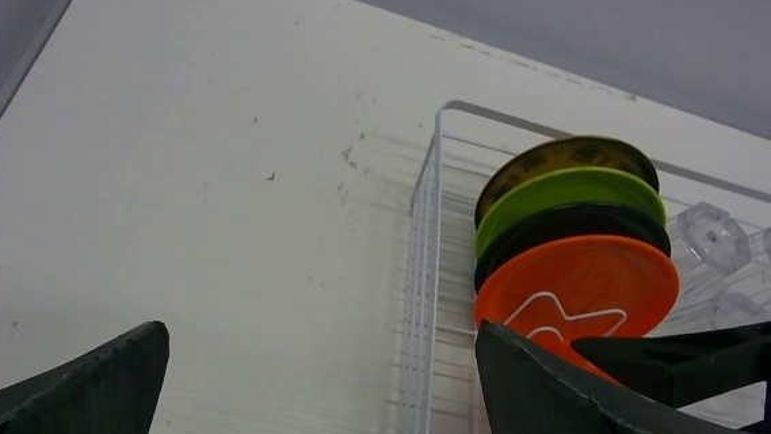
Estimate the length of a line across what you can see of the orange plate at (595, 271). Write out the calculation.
True size ~ 14.3 cm
Edges: (476, 302), (676, 278)
Size in the image = sqrt((676 - 476)**2 + (302 - 278)**2) = 201 px
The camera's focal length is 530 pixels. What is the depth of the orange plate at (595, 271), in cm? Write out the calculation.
Distance = focal length * true size / size in the image = 530 * 14.3 / 201 = 37.7 cm
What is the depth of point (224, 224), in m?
0.45
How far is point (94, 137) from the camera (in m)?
0.46
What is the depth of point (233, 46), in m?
0.55
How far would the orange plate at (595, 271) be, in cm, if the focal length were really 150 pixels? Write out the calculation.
Distance = focal length * true size / size in the image = 150 * 14.3 / 201 = 10.7 cm
